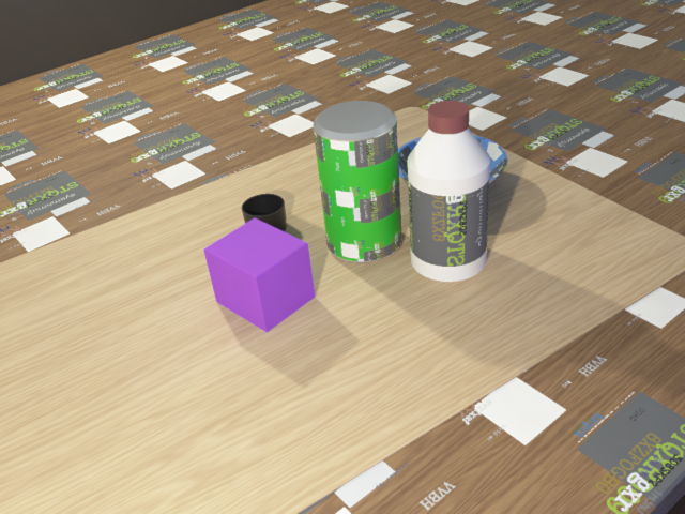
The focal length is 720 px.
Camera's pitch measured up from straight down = 54°
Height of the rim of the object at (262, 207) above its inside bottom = 2 centimetres
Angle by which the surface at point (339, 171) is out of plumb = 0°
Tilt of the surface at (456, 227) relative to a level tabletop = 90°
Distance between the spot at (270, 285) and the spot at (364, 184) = 11 centimetres
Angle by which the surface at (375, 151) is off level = 90°
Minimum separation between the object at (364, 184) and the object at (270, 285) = 5 centimetres
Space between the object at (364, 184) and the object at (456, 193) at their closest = 1 centimetre
